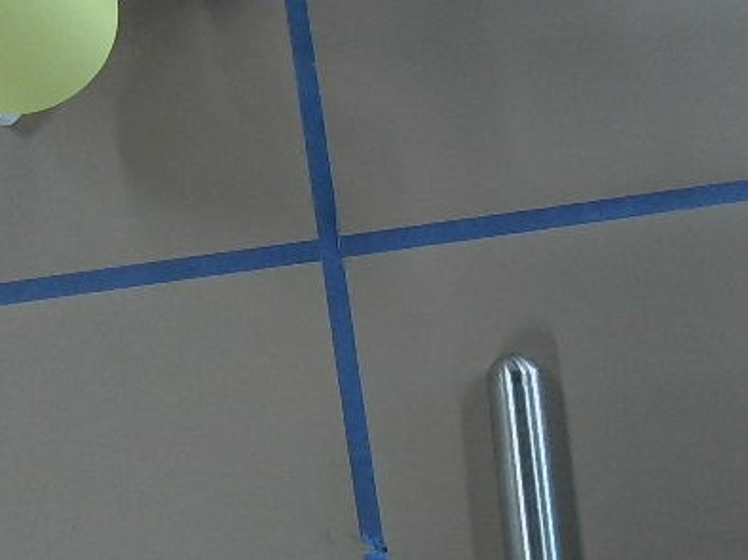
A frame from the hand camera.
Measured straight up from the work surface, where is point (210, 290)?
0.0 centimeters
